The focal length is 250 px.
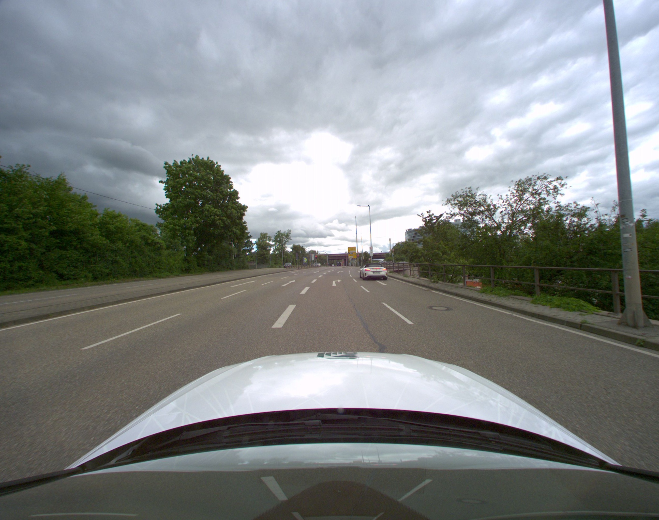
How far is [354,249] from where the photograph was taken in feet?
230

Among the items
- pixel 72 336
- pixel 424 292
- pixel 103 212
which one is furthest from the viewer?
pixel 103 212

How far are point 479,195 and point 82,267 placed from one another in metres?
26.7

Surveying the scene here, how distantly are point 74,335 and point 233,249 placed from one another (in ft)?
134

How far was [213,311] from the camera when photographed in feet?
25.4

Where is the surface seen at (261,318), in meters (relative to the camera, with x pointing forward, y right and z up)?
(6.71, -1.98, -1.60)

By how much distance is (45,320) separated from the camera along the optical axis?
6723mm

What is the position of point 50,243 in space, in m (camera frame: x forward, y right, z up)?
(16.12, -18.56, 0.97)

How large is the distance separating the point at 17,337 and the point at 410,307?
31.1 ft

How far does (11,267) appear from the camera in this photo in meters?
13.7

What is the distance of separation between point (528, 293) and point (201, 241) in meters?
38.5

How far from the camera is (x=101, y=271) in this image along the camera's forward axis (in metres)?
19.3

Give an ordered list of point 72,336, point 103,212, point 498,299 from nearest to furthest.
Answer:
point 72,336 < point 498,299 < point 103,212

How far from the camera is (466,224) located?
12.8 meters

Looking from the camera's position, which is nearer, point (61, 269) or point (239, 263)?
point (61, 269)

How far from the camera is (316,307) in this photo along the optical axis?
802 centimetres

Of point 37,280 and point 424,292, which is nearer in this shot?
point 424,292

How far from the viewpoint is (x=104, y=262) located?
64.1ft

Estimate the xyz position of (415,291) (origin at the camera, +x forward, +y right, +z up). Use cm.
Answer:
(1188, 393, -155)

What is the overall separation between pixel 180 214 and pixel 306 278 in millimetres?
24232

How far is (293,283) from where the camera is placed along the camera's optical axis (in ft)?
54.7

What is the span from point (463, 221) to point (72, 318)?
621 inches

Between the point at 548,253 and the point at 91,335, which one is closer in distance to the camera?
the point at 91,335
